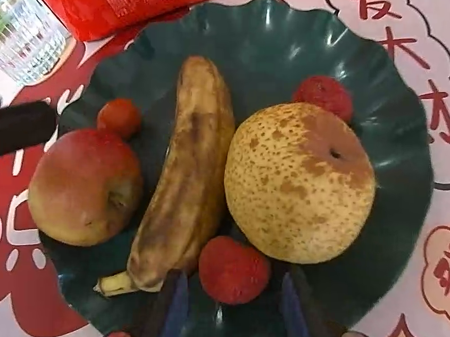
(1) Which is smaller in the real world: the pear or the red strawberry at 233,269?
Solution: red strawberry
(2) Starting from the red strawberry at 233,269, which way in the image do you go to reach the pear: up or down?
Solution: up
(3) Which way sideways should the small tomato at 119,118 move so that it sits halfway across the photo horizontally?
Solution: right
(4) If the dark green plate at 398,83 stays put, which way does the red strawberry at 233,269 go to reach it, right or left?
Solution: right
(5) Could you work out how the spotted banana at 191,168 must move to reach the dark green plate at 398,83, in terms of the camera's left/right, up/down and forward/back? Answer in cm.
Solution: 11.5 right / 5.1 up / 0.9 forward
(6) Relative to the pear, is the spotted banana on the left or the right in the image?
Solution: left
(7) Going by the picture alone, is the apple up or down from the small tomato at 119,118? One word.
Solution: down
